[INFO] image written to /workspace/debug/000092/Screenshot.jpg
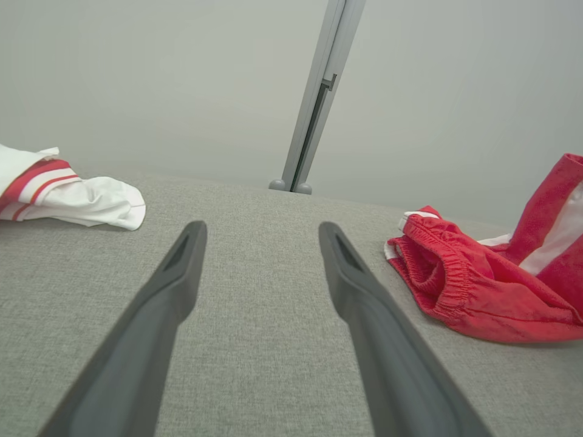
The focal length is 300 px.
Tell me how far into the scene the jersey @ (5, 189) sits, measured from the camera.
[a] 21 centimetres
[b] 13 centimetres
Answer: [a] 21 centimetres
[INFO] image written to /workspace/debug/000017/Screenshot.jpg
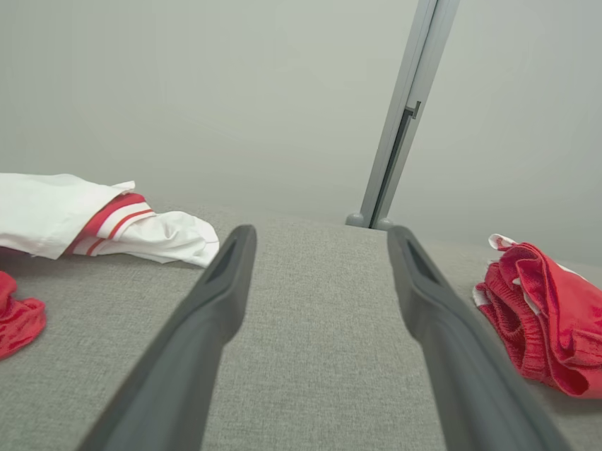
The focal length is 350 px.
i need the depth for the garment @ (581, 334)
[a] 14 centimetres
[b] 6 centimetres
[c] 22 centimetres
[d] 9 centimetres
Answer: [c] 22 centimetres
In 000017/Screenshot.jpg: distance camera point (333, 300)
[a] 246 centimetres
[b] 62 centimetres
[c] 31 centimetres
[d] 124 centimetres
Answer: [c] 31 centimetres
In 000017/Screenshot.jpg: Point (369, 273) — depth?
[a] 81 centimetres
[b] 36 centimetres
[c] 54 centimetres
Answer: [b] 36 centimetres
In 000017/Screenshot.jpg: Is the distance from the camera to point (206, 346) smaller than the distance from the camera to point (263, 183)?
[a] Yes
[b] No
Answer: [a] Yes
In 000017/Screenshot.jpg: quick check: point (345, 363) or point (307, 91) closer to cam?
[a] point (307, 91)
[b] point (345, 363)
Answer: [b] point (345, 363)
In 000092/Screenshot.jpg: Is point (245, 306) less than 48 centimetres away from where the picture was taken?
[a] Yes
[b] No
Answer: [a] Yes
